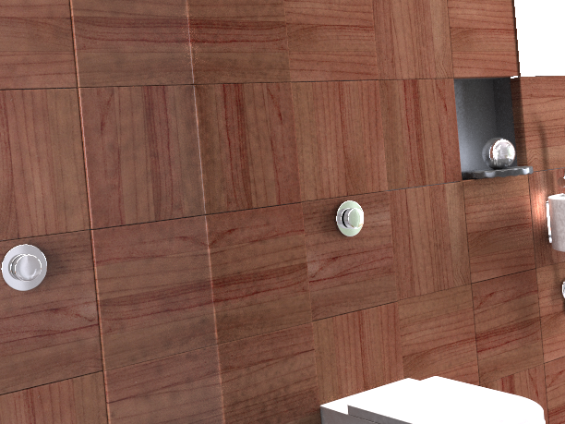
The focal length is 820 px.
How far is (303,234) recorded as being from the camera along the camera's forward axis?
1.68 m

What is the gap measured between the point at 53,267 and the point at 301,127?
623mm

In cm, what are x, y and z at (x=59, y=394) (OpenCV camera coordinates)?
(-48, 40, 179)

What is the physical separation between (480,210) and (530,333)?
20cm

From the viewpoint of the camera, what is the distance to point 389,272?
58.5 inches

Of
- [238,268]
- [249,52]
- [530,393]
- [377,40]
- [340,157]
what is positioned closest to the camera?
[530,393]

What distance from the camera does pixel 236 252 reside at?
6.22ft

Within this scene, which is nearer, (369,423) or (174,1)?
(369,423)

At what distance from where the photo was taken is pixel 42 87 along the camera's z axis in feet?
5.76

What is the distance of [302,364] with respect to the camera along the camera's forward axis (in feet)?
5.69

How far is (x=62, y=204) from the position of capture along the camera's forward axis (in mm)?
1785

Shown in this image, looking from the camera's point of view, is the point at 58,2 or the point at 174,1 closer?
the point at 58,2

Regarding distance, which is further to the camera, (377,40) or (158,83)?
(158,83)

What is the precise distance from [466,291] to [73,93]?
97 cm

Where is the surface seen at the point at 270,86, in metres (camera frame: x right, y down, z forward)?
(-0.02, -0.26, 1.71)

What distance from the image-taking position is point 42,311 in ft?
5.78

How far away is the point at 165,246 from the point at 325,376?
1.66 ft

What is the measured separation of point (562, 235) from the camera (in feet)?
3.88

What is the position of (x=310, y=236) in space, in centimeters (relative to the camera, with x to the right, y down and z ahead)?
(6, 5, 166)

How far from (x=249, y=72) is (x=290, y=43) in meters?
0.16

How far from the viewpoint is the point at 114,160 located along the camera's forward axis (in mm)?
1849

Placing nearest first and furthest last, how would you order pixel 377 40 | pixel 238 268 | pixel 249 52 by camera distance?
pixel 377 40 → pixel 249 52 → pixel 238 268

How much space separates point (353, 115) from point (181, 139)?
57cm
